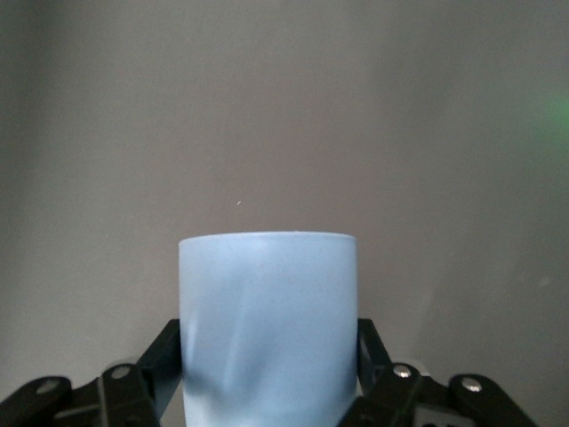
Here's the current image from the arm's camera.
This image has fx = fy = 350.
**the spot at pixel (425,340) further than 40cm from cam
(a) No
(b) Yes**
b

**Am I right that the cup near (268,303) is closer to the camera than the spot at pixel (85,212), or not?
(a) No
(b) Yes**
b

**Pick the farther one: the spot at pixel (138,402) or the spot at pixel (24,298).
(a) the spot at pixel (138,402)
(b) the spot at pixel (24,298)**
b

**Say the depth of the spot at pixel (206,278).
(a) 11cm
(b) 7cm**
a

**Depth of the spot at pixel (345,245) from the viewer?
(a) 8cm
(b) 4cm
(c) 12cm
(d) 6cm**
c

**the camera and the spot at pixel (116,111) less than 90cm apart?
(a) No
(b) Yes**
b

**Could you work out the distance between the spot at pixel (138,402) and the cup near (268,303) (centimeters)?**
4cm.

